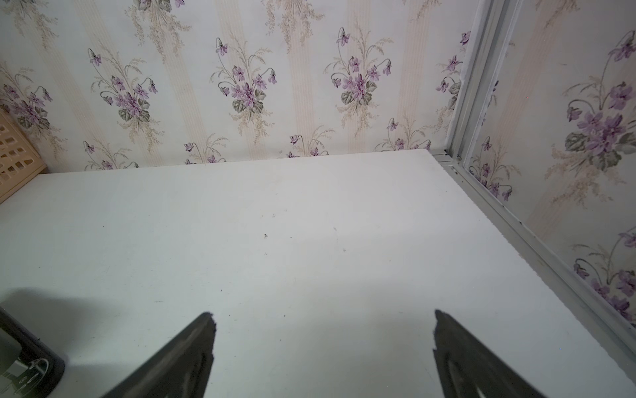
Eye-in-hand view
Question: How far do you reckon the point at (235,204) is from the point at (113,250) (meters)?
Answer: ~0.159 m

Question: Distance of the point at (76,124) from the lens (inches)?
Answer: Roughly 18.3 in.

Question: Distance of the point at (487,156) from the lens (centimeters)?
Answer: Around 40.8 cm.

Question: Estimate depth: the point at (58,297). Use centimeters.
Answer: Approximately 23.9 cm.

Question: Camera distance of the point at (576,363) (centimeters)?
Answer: Depth: 16.8 cm.

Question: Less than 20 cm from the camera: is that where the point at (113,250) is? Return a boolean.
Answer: False

